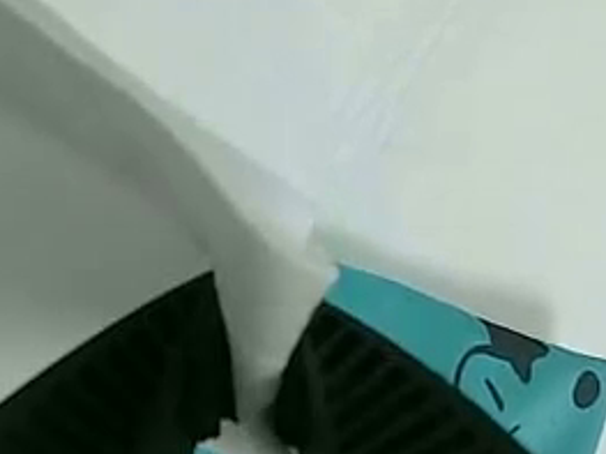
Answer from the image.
Q1. Quick check: how far is the teal shirt @ (551,425) from point (572,199)? Round it.
A1. Around 8 cm.

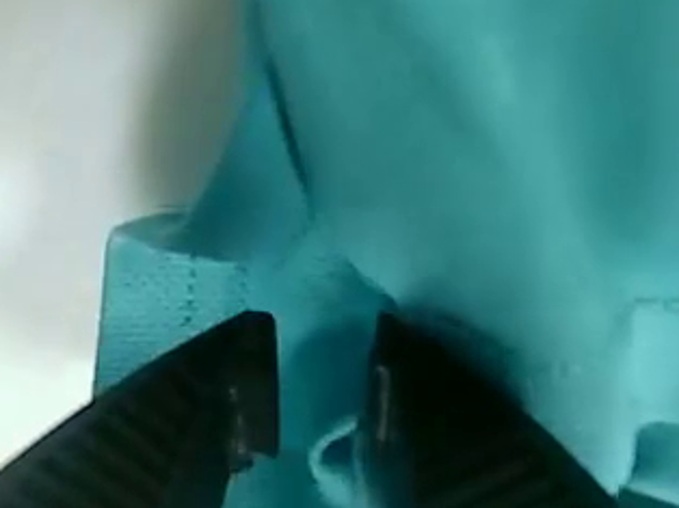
Q2. Quick check: how far is point (145,100) from point (50,478)? Round it.
A2. Around 6 cm.

